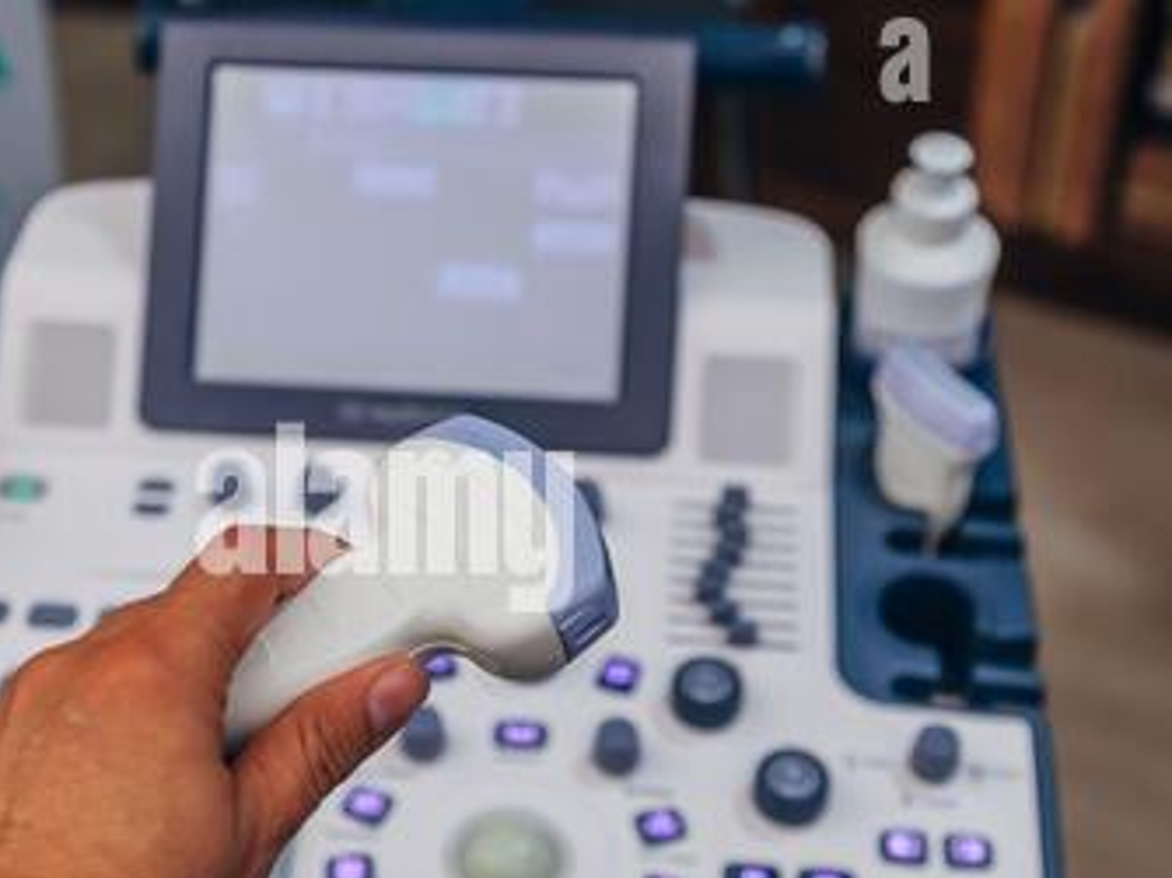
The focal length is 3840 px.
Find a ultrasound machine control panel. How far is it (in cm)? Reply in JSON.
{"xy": [498, 788], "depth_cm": 176.5}
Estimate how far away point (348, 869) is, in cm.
173.5
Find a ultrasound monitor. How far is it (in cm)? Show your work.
Location: (418, 232)
Opposite edges: (159, 225), (676, 232)
Size in the image = sqrt((676 - 159)^2 + (232 - 225)^2) = 517 px
Actual size ≈ 25.2 cm
Depth = focal length * actual size / size in the image = 3840 * 25.2 / 517 = 187.2 cm
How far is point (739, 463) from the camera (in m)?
1.88
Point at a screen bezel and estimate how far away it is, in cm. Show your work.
Location: (414, 407)
Opposite edges: (155, 232), (680, 232)
Size in the image = 680 - 155 = 525 px
Actual size ≈ 25.5 cm
Depth = focal length * actual size / size in the image = 3840 * 25.5 / 525 = 186.5 cm
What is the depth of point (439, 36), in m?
1.85
